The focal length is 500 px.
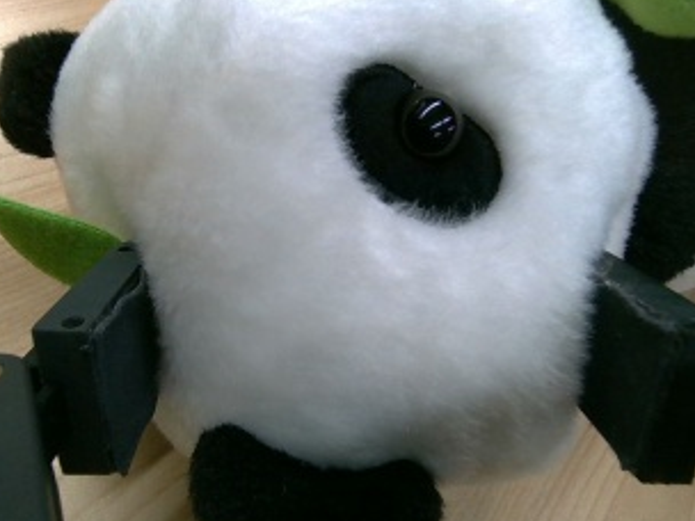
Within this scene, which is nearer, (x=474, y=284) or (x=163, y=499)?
(x=474, y=284)

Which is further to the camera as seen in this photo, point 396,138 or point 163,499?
point 163,499

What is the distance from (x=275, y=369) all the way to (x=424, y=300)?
27mm

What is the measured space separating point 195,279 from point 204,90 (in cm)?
3.4

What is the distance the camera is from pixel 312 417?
0.245 ft

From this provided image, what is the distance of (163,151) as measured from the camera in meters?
0.080

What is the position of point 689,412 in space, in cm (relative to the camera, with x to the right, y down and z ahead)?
(4.5, 2.0, 6.9)

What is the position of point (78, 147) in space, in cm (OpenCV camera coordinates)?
(-5.2, -2.2, 9.1)

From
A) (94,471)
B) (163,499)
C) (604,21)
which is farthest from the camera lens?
(163,499)

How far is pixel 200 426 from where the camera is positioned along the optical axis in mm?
84

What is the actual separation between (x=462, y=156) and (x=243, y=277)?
0.040 m

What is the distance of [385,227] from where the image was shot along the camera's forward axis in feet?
0.281

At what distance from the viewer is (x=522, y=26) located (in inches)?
3.42

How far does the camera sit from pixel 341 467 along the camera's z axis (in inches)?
3.02

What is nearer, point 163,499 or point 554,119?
point 554,119

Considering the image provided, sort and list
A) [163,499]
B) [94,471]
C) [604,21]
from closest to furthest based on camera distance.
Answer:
[94,471] → [604,21] → [163,499]

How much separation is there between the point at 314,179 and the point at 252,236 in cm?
1.5

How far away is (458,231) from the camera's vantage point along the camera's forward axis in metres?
0.088

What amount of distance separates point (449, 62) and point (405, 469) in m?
0.065

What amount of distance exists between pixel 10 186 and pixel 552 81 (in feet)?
0.508

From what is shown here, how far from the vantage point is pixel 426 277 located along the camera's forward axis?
8.5cm

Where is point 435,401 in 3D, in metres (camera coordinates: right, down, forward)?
(0.013, 0.021, 0.074)

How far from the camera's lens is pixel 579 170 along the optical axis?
0.085 meters
